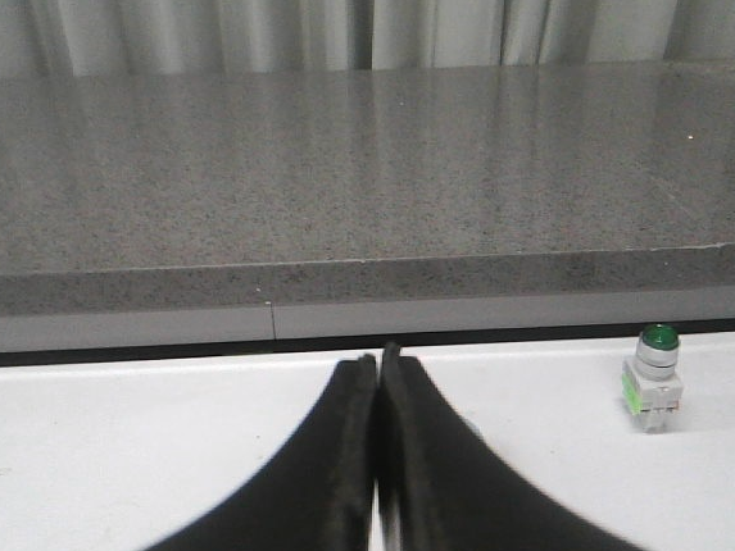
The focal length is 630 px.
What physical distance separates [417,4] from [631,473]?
0.825 m

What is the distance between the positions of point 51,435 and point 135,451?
0.235 feet

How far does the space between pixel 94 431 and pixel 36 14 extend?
835 mm

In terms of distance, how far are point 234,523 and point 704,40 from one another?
1.288m

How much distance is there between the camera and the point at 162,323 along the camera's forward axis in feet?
1.797

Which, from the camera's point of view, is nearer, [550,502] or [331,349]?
[550,502]

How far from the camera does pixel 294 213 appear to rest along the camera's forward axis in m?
0.586

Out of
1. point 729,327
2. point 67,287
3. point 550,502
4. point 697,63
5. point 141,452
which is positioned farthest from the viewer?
point 697,63

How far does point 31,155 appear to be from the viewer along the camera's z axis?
73.5 centimetres

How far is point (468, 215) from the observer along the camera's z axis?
1.870 ft

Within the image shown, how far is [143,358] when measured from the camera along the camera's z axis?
56.9cm

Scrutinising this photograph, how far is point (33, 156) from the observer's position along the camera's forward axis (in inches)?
28.75

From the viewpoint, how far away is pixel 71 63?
3.452ft

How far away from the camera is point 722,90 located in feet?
2.875

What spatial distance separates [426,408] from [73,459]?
1.470 feet

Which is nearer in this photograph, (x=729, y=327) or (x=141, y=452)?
(x=141, y=452)

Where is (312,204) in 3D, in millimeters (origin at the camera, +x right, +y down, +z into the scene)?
(-53, -68, 601)

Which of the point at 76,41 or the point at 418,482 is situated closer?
the point at 418,482

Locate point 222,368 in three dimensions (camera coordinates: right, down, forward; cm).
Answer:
(-12.5, 8.0, 55.0)

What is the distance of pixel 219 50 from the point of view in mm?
1066

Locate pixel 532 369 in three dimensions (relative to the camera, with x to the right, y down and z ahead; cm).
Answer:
(14.0, 8.0, 53.5)

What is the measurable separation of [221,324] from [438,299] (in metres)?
0.190

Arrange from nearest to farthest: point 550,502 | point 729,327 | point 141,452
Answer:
point 550,502
point 141,452
point 729,327
